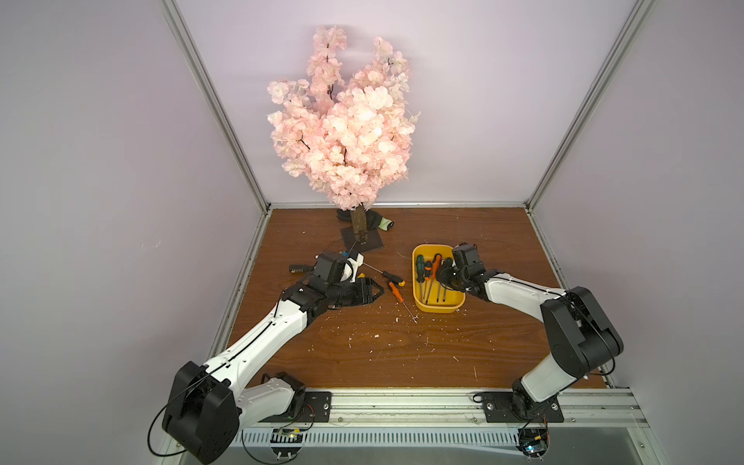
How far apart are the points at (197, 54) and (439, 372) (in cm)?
114.7
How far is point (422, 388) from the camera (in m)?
0.784
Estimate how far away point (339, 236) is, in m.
1.140
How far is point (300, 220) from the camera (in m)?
1.209
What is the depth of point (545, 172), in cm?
112.0
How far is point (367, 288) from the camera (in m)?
0.715
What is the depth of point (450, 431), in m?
0.719
